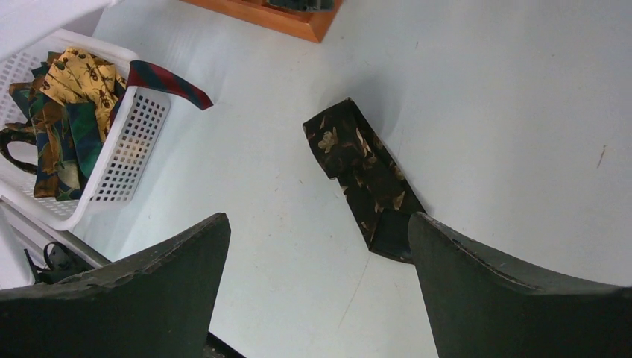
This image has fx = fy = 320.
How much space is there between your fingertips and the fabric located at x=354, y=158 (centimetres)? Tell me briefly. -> Measured from the fingertips, the fabric located at x=354, y=158 is 21.8 cm away.
